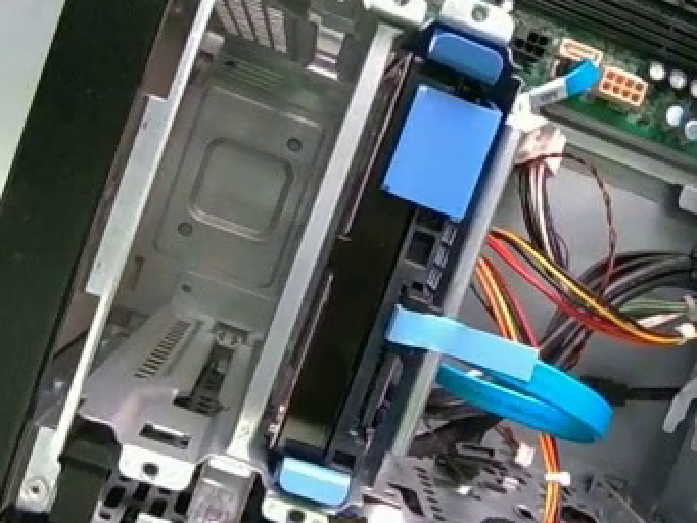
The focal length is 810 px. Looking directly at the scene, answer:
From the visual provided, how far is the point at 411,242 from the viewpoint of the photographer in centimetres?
19.4

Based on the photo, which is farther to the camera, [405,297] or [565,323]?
[565,323]

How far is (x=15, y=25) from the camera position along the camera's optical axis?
0.327m

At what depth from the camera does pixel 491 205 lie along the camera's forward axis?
0.639 feet

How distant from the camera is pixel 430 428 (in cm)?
28.4

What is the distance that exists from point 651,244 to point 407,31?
204 millimetres

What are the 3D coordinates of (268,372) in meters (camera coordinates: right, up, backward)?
(-0.018, -0.026, -0.190)

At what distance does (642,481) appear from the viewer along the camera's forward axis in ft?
1.179

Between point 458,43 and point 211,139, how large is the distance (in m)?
0.175

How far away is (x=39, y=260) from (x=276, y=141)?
6.95 inches

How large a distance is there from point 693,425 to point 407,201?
0.595 ft

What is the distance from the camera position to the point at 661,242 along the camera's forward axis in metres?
0.345

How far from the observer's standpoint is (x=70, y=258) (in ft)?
0.544

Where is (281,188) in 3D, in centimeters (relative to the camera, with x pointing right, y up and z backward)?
(-2.8, 3.0, -33.4)

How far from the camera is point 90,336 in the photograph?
0.572ft

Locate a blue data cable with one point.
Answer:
(512, 378)

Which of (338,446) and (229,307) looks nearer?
(338,446)
